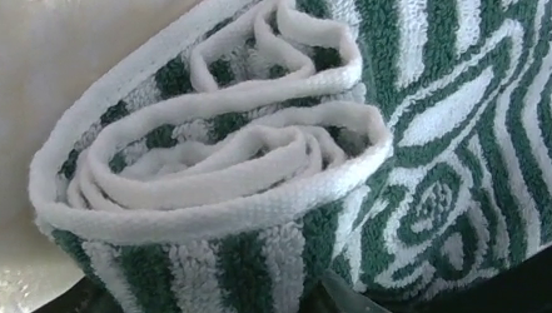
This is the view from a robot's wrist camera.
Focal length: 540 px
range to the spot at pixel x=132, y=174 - 10.8 cm.
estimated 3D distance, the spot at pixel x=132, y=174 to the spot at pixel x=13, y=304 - 5.4 cm.
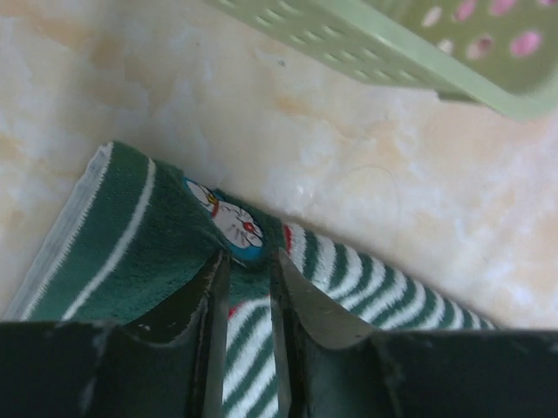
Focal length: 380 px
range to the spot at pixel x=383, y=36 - 8.5 cm.
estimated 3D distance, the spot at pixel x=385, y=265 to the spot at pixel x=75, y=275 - 15.2 cm.
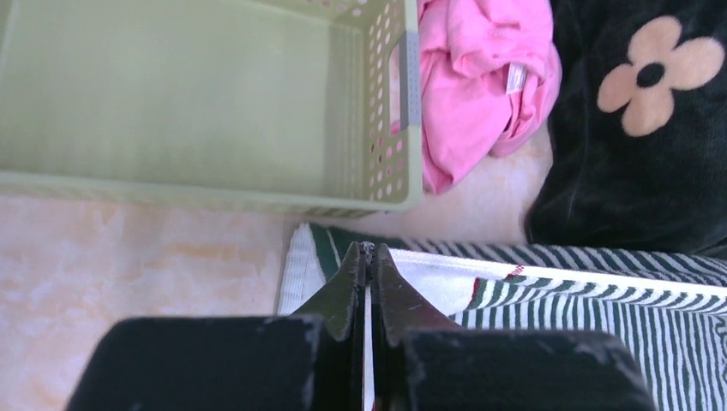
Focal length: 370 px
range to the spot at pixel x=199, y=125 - 29.2 cm.
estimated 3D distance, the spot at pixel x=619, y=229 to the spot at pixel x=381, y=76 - 27.0 cm.
